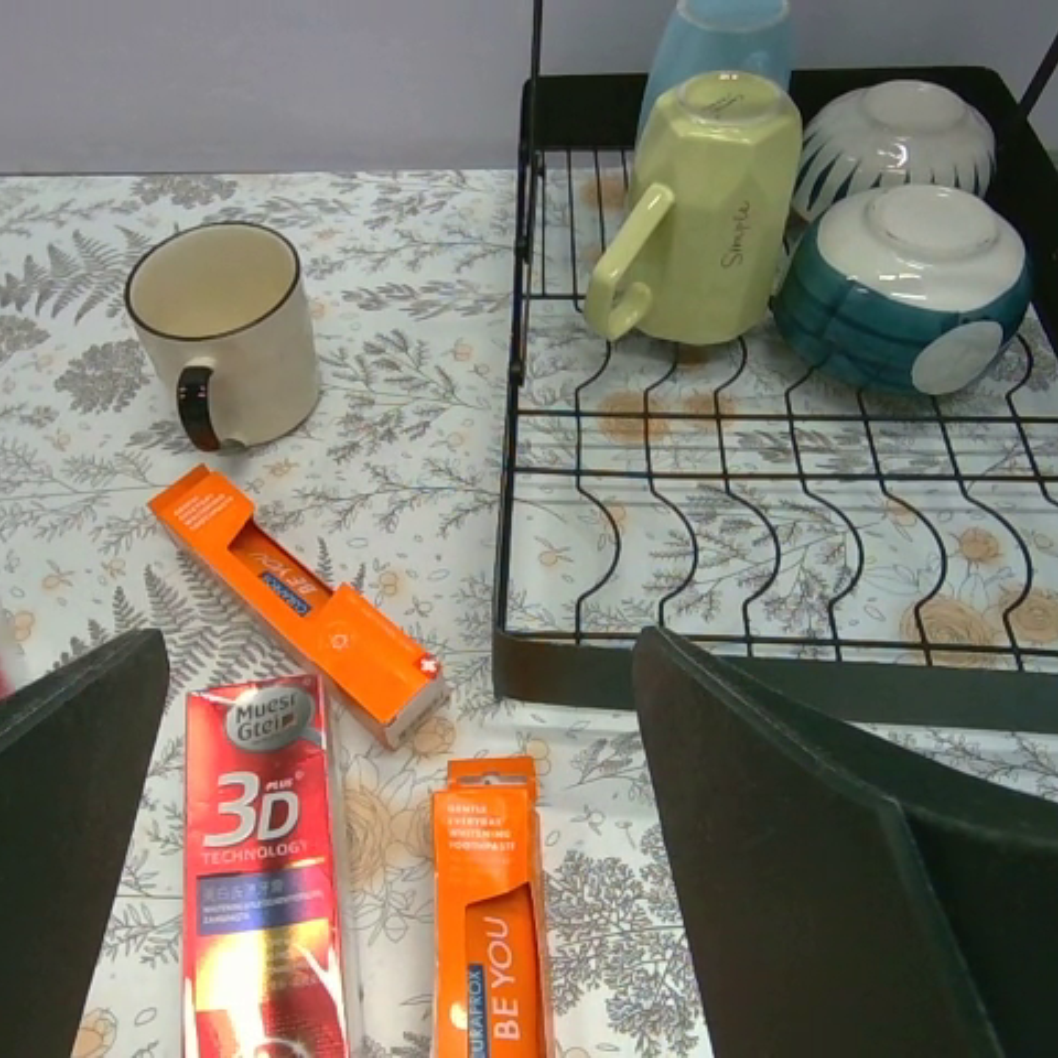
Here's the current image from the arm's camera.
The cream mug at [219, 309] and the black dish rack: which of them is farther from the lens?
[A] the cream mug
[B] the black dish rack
A
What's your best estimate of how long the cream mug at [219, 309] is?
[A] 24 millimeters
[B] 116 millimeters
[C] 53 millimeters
B
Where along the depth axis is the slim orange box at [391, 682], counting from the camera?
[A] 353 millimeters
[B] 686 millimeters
A
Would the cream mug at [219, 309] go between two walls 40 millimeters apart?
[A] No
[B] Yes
A
